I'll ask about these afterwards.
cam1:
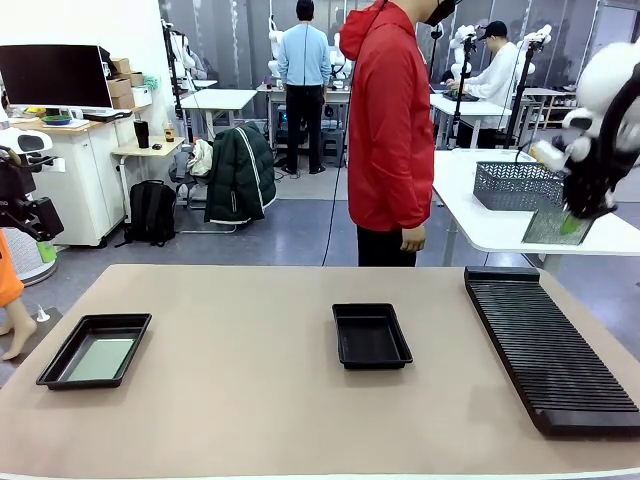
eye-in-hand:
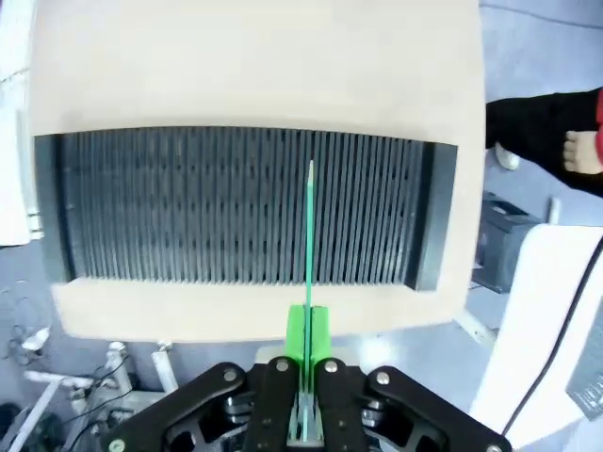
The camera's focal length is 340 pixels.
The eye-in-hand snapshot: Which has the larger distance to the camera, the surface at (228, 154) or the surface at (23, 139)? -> surface at (23, 139)
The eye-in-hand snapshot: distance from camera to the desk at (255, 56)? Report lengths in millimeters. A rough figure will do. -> 334
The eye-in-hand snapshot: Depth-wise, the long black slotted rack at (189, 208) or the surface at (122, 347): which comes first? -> long black slotted rack at (189, 208)
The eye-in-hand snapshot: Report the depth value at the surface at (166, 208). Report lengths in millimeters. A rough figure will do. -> 353
